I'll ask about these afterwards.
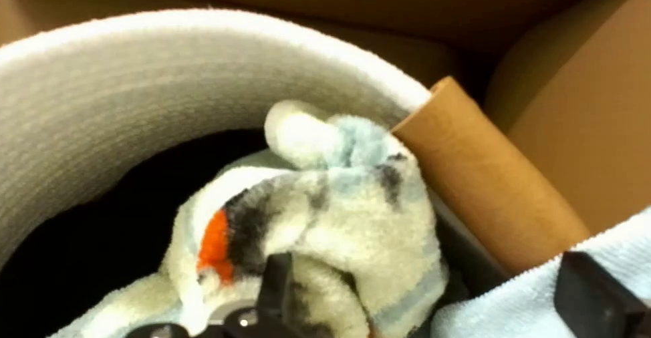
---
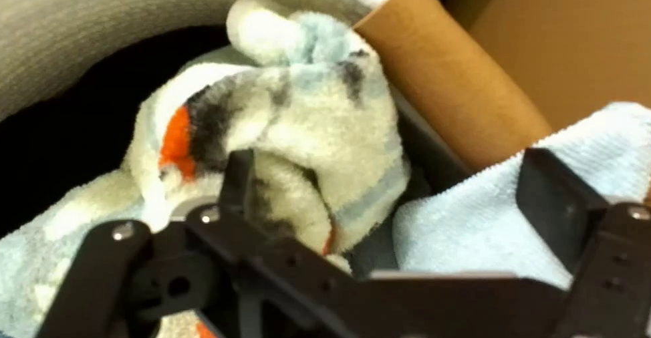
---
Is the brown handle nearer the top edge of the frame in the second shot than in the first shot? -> yes
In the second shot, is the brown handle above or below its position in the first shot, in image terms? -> above
